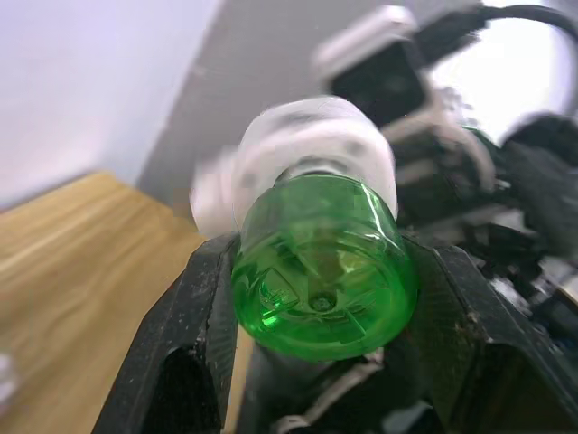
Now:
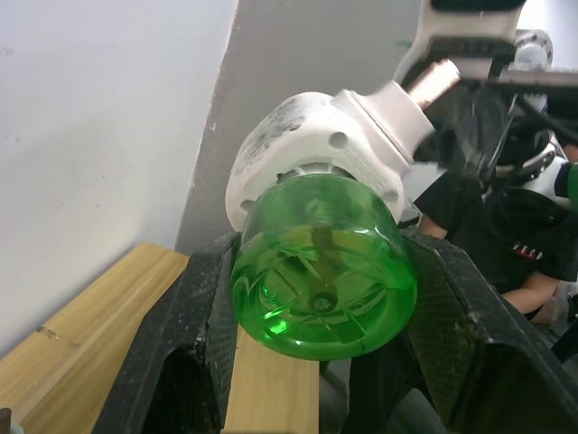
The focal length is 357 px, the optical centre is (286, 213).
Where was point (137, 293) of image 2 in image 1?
[83, 219]
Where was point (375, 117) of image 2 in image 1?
moved
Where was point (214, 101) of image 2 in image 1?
[205, 44]
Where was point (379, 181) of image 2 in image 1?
moved
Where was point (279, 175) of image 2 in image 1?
moved
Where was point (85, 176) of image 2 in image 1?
[50, 78]
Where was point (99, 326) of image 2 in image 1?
[35, 243]
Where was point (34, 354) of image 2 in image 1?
out of view
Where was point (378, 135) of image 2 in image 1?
moved
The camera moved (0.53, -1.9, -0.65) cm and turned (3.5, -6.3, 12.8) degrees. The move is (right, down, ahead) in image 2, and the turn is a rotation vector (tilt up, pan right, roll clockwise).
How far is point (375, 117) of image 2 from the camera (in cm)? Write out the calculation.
Same point in image 1: it moved, so can't triangulate
Depth by eye ≈ 11.6 cm
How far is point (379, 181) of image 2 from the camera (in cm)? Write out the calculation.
Same point in image 1: it moved, so can't triangulate
Depth by eye ≈ 11.1 cm
